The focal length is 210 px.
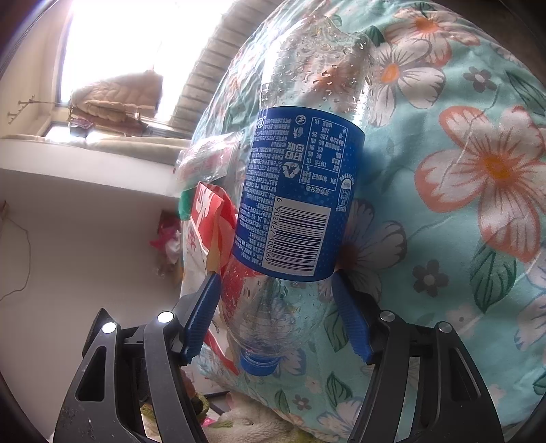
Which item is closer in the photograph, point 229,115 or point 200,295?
point 200,295

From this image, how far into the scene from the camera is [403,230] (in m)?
0.085

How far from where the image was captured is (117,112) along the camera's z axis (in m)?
1.163

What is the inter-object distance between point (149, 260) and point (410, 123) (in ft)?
5.712

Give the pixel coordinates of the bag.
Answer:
[204,238]

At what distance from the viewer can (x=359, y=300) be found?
0.277 feet

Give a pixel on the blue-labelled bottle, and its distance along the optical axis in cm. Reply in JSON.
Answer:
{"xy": [296, 204], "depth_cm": 8.3}

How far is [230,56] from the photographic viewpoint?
1549 mm

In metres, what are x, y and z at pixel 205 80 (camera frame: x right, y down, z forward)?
(-0.770, -1.501, 1.723)

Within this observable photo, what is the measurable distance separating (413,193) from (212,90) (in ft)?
7.879

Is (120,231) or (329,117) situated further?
(120,231)

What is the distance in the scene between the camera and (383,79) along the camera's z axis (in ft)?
0.305

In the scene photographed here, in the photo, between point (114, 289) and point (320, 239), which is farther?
point (114, 289)

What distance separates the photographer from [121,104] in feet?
3.723

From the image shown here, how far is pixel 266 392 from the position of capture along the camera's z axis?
144 mm

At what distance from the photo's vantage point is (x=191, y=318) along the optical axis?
76 mm

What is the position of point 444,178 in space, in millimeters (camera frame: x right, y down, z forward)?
(72, -20, 69)

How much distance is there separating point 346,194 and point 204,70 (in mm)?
2321
